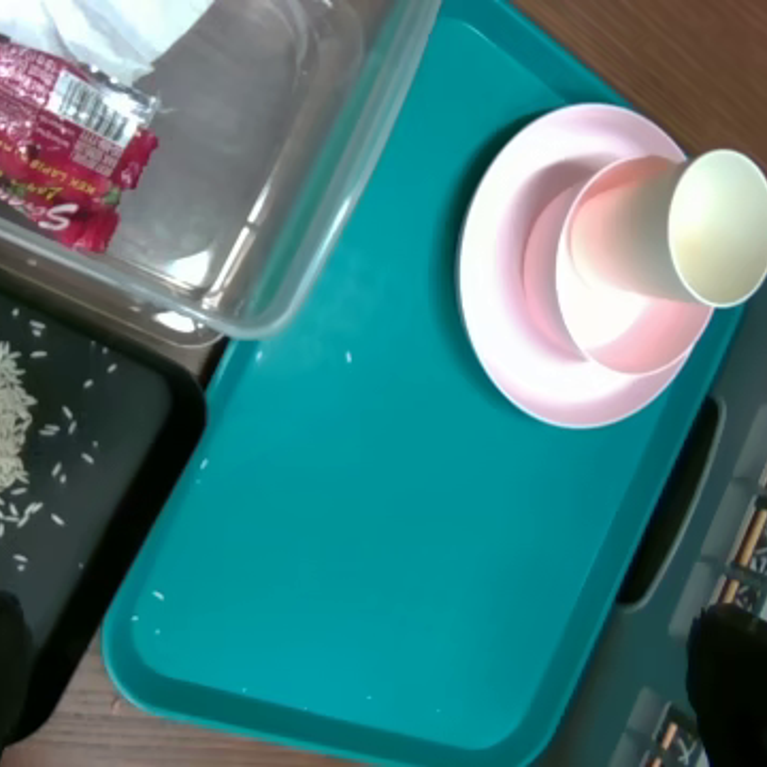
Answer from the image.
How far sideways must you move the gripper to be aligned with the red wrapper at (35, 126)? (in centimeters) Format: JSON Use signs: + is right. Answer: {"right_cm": -12.2}
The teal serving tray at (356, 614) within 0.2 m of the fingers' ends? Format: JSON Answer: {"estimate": false}
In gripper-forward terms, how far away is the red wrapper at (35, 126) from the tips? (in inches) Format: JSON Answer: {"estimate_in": 8.0}
